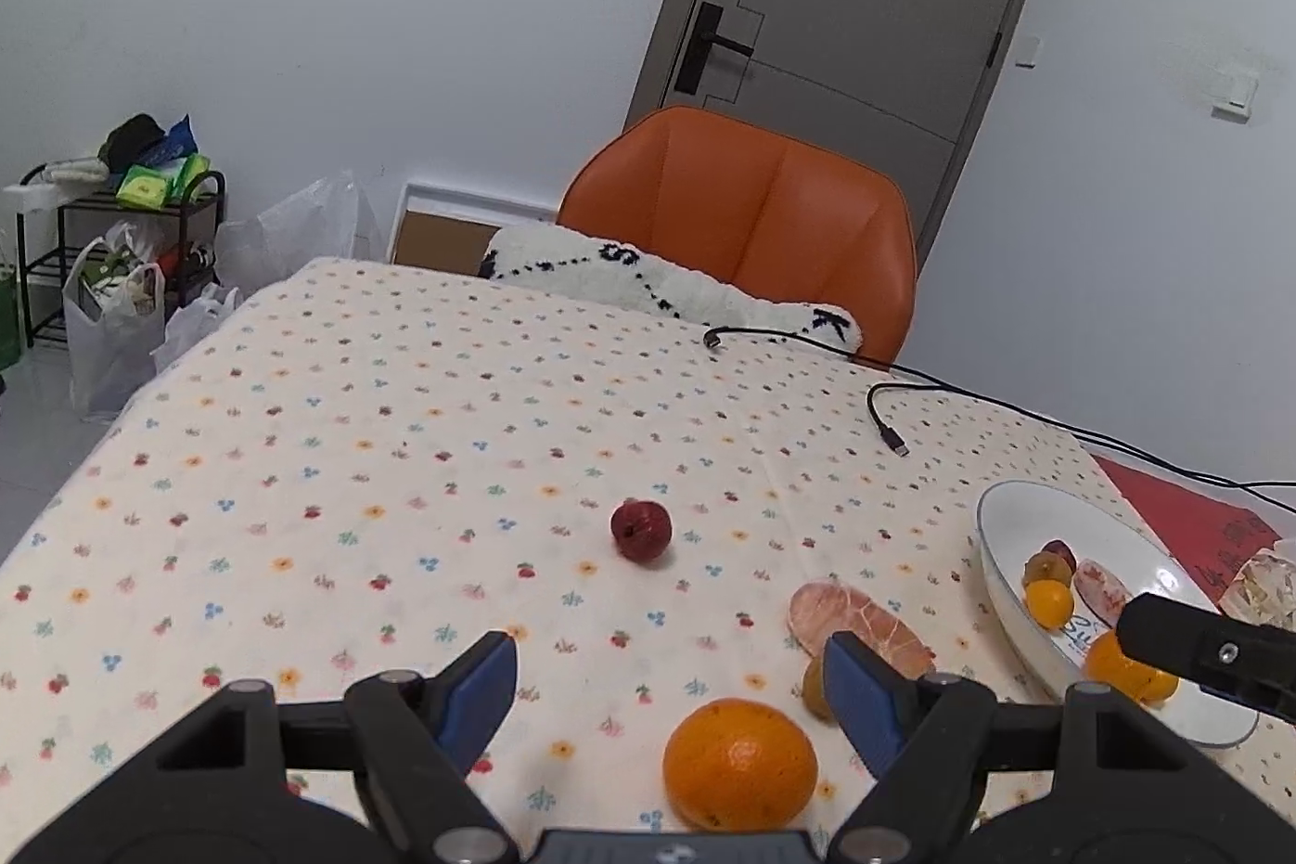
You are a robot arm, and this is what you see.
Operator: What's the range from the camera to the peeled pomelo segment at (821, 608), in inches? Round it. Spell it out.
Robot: Ten inches.
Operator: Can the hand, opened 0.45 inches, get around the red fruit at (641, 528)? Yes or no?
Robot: No.
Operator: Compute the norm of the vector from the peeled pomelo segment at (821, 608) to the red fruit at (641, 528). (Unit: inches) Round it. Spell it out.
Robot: Three inches.
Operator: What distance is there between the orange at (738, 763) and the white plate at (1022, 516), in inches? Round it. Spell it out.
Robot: Eleven inches.
